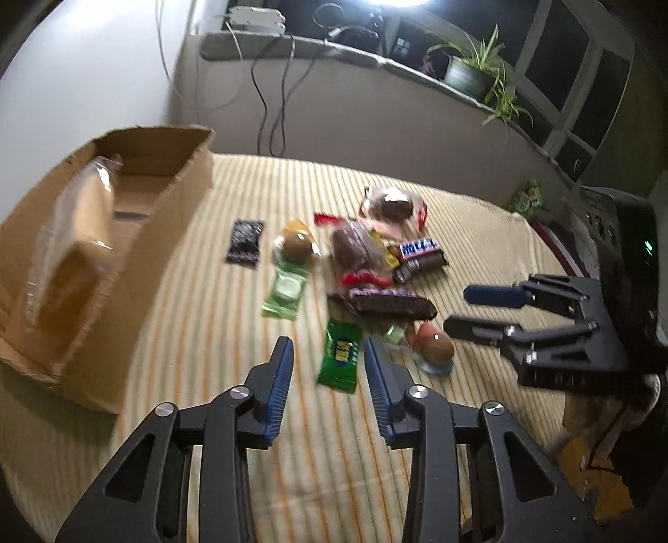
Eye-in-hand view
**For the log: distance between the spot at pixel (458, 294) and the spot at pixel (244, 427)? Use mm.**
238

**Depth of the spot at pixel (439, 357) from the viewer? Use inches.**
6.8

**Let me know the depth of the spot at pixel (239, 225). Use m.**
0.216

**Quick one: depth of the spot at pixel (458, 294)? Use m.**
0.241

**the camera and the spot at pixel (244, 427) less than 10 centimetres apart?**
yes

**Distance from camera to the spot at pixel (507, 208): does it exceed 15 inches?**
yes

